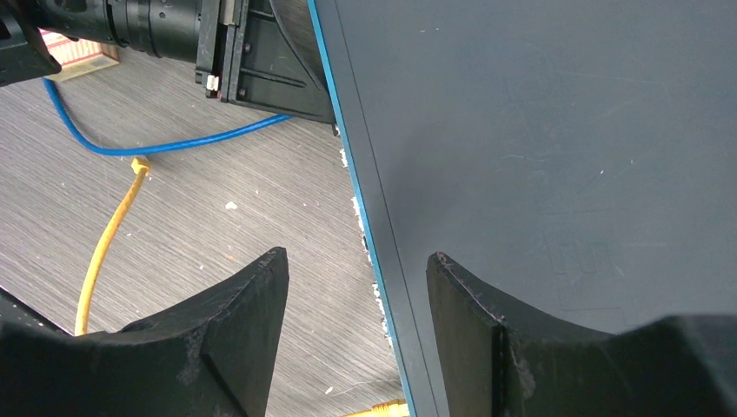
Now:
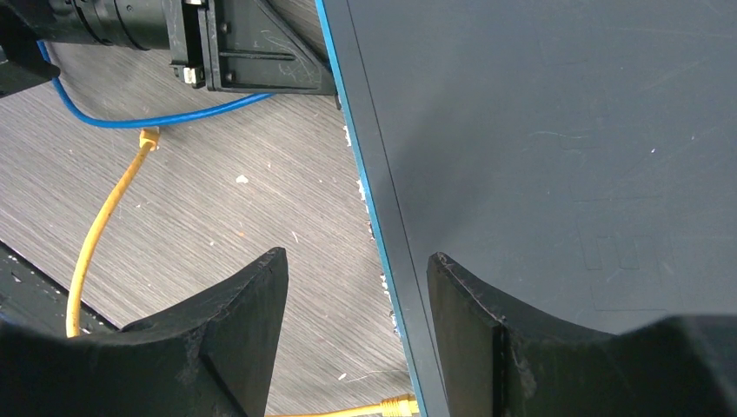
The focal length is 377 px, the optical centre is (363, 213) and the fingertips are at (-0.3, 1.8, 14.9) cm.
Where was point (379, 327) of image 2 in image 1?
[362, 339]
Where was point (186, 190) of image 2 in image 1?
[177, 218]
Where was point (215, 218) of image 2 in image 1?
[205, 243]
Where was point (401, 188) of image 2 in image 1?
[391, 203]
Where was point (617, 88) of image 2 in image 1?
[566, 120]
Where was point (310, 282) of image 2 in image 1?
[296, 300]
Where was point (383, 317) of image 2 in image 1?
[366, 329]
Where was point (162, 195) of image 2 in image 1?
[153, 223]
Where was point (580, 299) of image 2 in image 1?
[545, 299]
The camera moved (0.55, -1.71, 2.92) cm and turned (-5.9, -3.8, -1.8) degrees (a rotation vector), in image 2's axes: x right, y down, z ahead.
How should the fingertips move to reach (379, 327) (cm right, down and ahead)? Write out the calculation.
Match in image 1: (362, 339)
Lens distortion: small
Corrected for the turn = (362, 339) rotated by (5.9, 3.8, 1.8) degrees = (383, 298)
Shift in y = 298 - 327 = -29 px
Pixels from centre = 298 - 213 = 85 px
Depth = (focal length * move down - pixels from centre * move ahead) / shift = (377 * (-1.71) - 85 * 2.92) / (-29) = (-644.67 - 248.2) / (-29) = -892.87 / (-29) = 30.8 cm
Right of the camera = (x - centre x) * depth / focal length = (379 - 363) * 30.8 / 377 = 1.3 cm
Down from the camera = (y - centre y) * depth / focal length = (327 - 213) * 30.8 / 377 = 9.3 cm
Offset = (right, down, depth) - fingertips = (1.3, 9.3, 30.8) - (-0.3, 1.8, 14.9) = (1.6, 7.5, 15.9) cm
Would closing now pinch that exact spot? no
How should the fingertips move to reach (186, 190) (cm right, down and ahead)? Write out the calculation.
Match in image 1: (177, 218)
Lens distortion: small
Corrected for the turn = (177, 218) rotated by (5.9, 3.8, 1.8) degrees = (207, 174)
Shift in x = 207 - 186 = 21 px
Pixels from centre = 207 - 363 = -156 px
Depth = (focal length * move right - pixels from centre * move ahead) / shift = (377 * 0.55 - (-156) * 2.92) / 21 = (207.35 - (-455.52)) / 21 = 662.87 / 21 = 31.6 cm
Right of the camera ≈ -15.0 cm
Down from the camera ≈ -1.9 cm
Offset = (right, down, depth) - fingertips = (-15.0, -1.9, 31.6) - (-0.3, 1.8, 14.9) = (-14.7, -3.7, 16.7) cm
Would closing now pinch that exact spot? no
